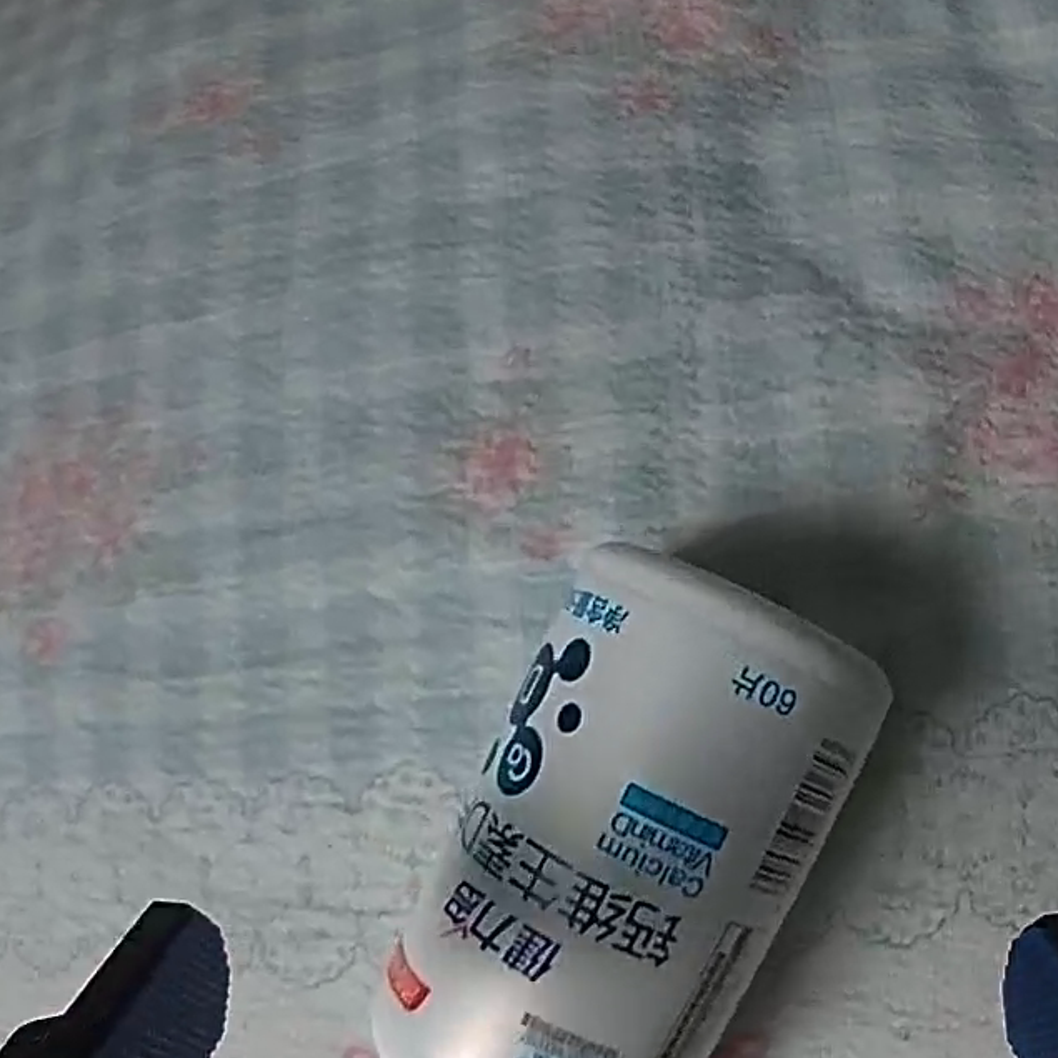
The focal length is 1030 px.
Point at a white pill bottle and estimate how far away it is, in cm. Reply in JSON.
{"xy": [622, 887], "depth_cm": 12.0}
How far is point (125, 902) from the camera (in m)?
0.176
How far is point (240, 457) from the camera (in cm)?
17.9
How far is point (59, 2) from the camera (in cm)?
20.5
